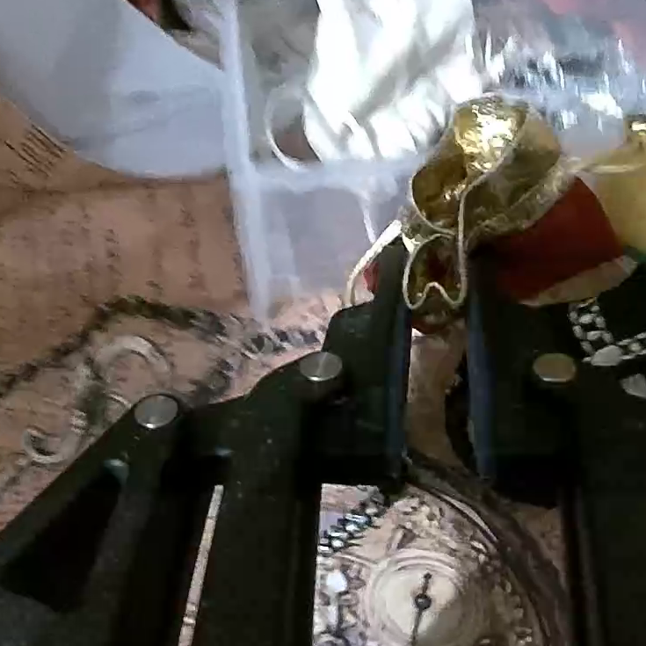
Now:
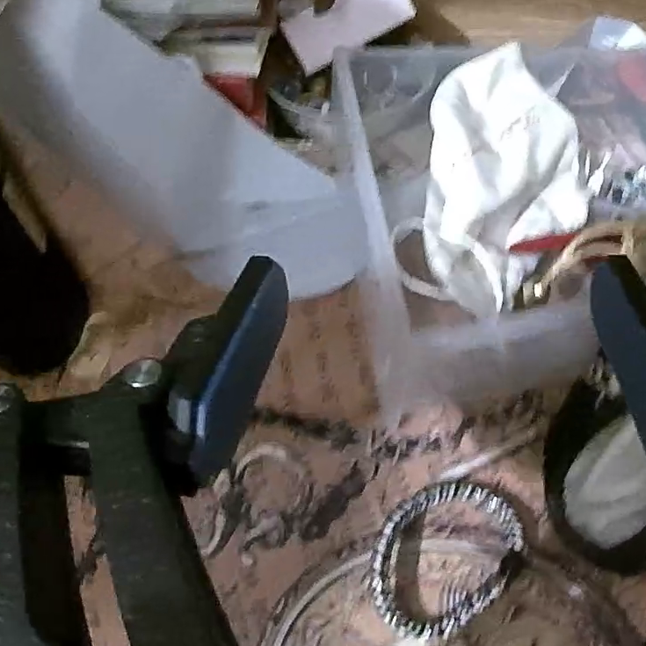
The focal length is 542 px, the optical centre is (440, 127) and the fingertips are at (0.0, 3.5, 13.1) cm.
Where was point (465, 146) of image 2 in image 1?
[346, 12]
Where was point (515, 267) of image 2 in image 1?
[401, 144]
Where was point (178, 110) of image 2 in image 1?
out of view
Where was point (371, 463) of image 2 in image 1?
[237, 355]
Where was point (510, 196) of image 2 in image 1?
[394, 64]
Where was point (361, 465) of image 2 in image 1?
[228, 358]
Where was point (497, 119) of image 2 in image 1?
out of view
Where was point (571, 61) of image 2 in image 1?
out of view
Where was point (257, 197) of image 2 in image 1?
[140, 86]
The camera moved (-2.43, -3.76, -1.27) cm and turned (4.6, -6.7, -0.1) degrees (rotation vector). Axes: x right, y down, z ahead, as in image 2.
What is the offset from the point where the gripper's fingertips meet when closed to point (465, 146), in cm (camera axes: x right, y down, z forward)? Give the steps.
In image 1: (346, 12)
Lens distortion: small
Without the rotation = (346, 12) rotated by (-4.6, 6.7, 0.1) degrees = (411, 58)
Disparity in y = 58 − 146 = -88 px
Pixels from centre = 58 − 127 = -69 px
Depth = (focal length × move down − pixels from centre × move ahead) / disparity = (542 × (-3.76) − (-69) × (-1.27)) / (-88) = (-2037.92 − 87.63) / (-88) = -2125.55 / (-88) = 24.2 cm
Right of the camera = (x − centre x) × depth / focal length = (465 − 440) × 24.2 / 542 = 1.1 cm
Down from the camera = (y − centre y) × depth / focal length = (146 − 127) × 24.2 / 542 = 0.8 cm
Offset = (right, down, depth) − fingertips = (1.1, 0.8, 24.2) − (0.0, 3.5, 13.1) = (1.1, -2.7, 11.1) cm
Between the fingers? no
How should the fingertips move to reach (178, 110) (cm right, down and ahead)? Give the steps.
In image 1: out of view, so can't triangulate
Depth by eye ≈ 23.2 cm
Right of the camera ≈ -12.2 cm
Down from the camera ≈ -0.8 cm
Offset = (right, down, depth) − fingertips = (-12.2, -0.8, 23.2) − (0.0, 3.5, 13.1) = (-12.2, -4.3, 10.1) cm
Between the fingers? no
